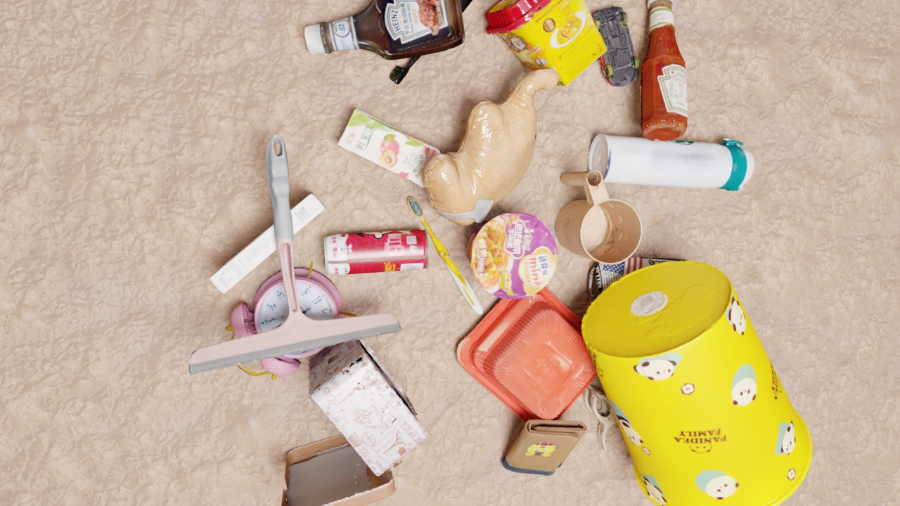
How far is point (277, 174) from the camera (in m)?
0.722
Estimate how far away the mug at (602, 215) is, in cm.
86.0
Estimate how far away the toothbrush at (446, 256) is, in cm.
87.5
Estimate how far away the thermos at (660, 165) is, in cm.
89.3
